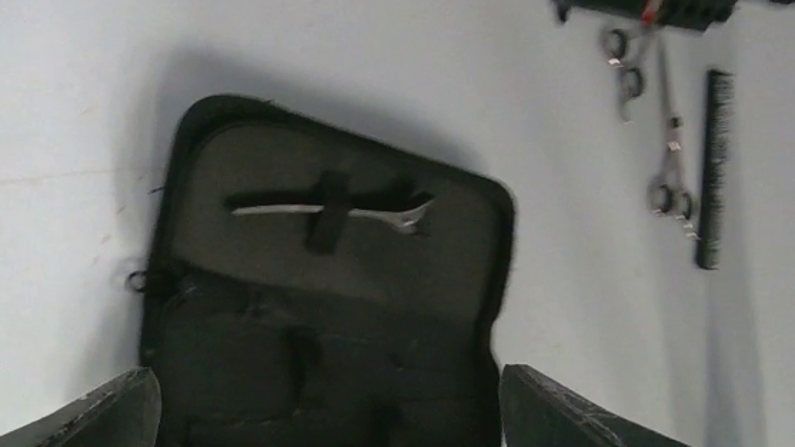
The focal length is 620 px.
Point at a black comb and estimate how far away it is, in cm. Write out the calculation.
Position in the image: (714, 167)
Edges: (707, 269), (721, 72)
Size in pixels = √((721 − 707)² + (269 − 72)²) = 197 px
Actual size ≈ 17.0 cm
Depth = focal length × actual size / size in pixels = 620 × 17.0 / 197 = 53.5 cm
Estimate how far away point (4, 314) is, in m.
0.265
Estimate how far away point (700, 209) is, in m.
0.514
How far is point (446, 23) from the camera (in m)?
0.383
